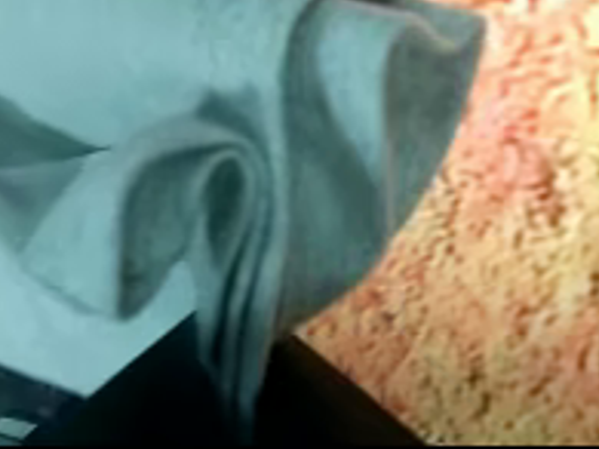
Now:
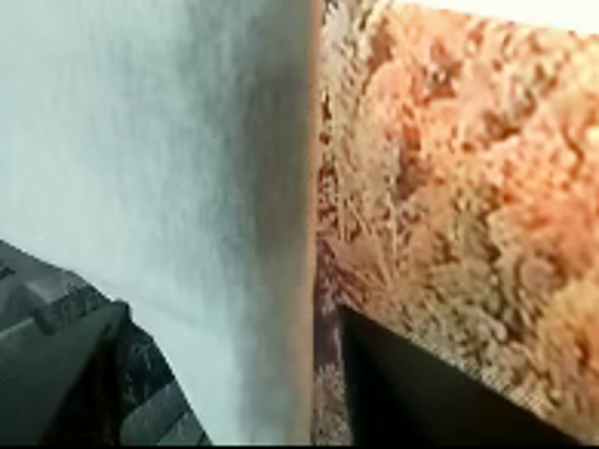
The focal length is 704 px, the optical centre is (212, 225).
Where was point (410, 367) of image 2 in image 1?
on the gripper
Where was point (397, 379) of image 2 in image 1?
on the gripper
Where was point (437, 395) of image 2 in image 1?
on the gripper
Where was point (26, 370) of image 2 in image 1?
on the gripper
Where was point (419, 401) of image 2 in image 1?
on the gripper
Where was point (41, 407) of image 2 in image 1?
on the gripper
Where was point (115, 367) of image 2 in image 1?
on the gripper
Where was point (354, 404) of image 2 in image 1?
on the gripper
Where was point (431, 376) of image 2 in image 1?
on the gripper
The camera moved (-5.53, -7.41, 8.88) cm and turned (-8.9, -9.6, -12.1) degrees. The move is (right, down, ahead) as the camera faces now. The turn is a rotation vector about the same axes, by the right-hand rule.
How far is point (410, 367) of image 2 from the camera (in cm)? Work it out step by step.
Same point in image 1: it moves with the camera, so can't triangulate
Depth by eye ≈ 15.0 cm
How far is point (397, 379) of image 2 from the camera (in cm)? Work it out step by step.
Same point in image 1: it moves with the camera, so can't triangulate
Depth by eye ≈ 14.5 cm
